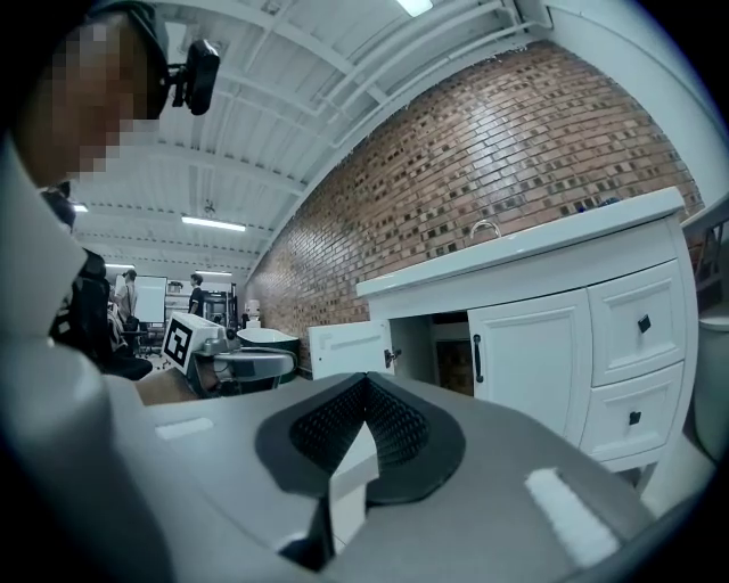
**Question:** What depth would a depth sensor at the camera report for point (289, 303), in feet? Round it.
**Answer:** 8 ft

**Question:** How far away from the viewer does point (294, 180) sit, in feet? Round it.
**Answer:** 8 ft

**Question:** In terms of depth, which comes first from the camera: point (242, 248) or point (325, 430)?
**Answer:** point (325, 430)

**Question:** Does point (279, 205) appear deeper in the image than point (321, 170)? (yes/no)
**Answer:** yes

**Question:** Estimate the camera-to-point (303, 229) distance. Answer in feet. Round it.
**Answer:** 8 ft

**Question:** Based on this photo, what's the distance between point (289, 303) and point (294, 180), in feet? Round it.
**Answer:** 7 ft

